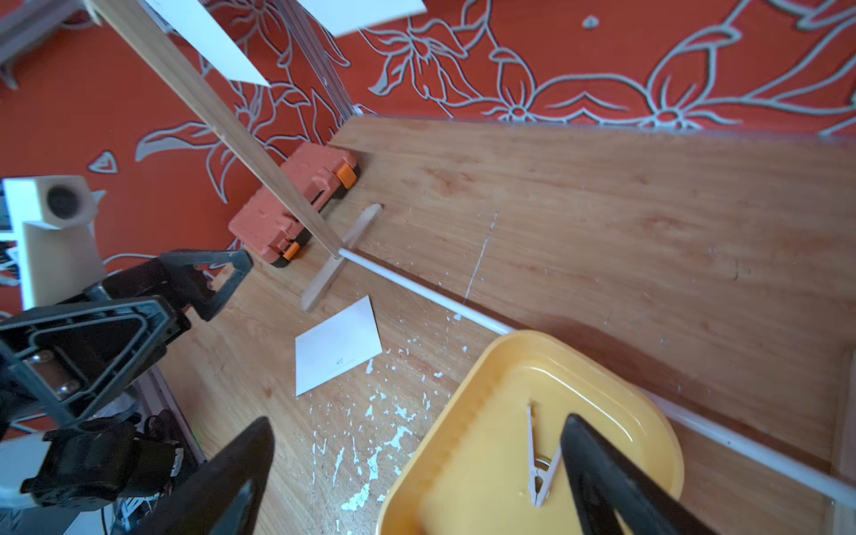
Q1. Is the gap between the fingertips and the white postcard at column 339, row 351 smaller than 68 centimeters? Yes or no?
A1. yes

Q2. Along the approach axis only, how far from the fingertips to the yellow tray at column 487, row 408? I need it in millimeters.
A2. 168

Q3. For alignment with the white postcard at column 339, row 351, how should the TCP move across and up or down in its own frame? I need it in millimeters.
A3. left by 124 / down by 229

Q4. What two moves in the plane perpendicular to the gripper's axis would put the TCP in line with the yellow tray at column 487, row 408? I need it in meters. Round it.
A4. right by 0.07 / down by 0.20

